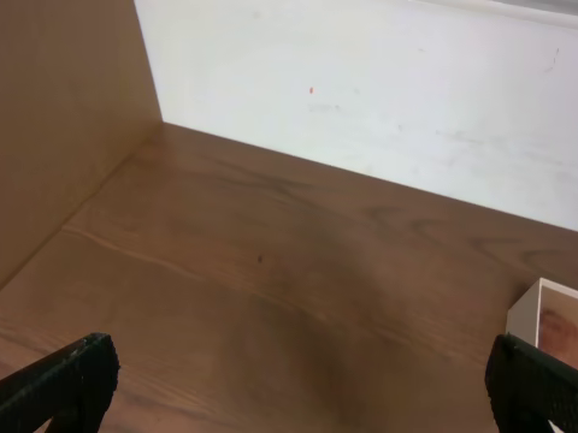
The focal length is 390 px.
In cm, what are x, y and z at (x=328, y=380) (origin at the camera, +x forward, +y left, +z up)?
(55.1, -5.6, -23.3)

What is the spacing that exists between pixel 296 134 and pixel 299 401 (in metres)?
0.518

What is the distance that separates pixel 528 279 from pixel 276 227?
0.456 m

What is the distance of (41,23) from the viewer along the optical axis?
574mm

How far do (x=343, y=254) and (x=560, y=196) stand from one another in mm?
422

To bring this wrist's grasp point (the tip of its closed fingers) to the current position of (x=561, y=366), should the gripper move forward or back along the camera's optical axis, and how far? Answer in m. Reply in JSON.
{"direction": "back", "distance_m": 0.024}

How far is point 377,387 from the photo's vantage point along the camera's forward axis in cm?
54.7

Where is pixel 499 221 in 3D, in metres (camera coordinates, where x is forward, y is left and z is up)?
(0.762, -0.416, -0.011)

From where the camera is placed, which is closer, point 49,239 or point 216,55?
point 49,239

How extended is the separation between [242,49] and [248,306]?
18.32 inches

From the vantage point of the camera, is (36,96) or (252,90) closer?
(36,96)

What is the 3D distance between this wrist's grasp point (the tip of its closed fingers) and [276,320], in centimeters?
53.2

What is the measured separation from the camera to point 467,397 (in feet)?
1.774

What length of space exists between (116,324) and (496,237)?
0.685 meters

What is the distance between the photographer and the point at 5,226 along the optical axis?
60.8cm

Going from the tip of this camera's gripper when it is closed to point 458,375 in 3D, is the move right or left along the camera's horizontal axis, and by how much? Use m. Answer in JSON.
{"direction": "right", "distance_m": 0.246}

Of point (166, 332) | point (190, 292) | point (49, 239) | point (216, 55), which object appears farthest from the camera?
point (216, 55)

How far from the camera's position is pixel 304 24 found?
0.654 meters

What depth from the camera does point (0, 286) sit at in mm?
630

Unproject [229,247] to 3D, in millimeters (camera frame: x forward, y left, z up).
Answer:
(700, 106, -55)

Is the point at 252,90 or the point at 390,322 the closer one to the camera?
the point at 390,322

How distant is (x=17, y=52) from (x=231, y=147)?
42.5 centimetres

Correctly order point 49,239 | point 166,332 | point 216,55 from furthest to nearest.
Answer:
point 216,55 > point 49,239 > point 166,332

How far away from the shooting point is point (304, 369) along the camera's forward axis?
561mm

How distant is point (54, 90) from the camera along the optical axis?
62.7cm

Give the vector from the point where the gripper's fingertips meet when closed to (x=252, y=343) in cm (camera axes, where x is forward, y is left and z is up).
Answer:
(48.9, 5.5, -15.6)

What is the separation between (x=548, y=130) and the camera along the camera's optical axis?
63.6cm
